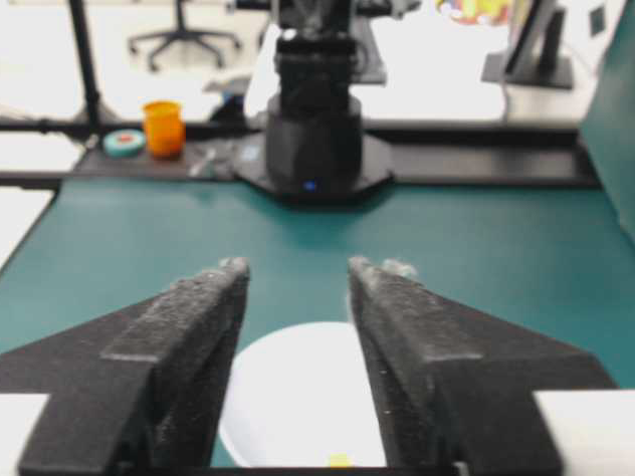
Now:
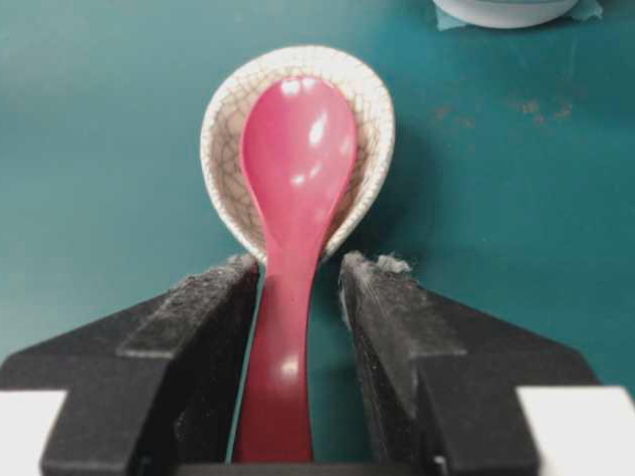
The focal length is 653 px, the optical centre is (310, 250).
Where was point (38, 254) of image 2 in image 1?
out of view
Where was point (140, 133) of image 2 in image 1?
out of view
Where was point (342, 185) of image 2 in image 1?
out of view
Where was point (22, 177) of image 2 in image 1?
out of view
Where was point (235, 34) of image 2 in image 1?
out of view
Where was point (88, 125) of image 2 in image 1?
out of view
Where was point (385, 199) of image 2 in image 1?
out of view
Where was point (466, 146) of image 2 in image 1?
out of view
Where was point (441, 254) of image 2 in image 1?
out of view
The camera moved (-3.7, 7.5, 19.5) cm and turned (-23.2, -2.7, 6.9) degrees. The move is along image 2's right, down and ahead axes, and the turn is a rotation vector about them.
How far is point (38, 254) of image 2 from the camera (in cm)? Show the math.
Same point in image 1: out of view, so can't triangulate
Depth by eye ≈ 22.4 cm
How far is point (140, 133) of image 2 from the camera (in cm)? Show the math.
Same point in image 1: out of view, so can't triangulate
Depth by eye ≈ 25.4 cm
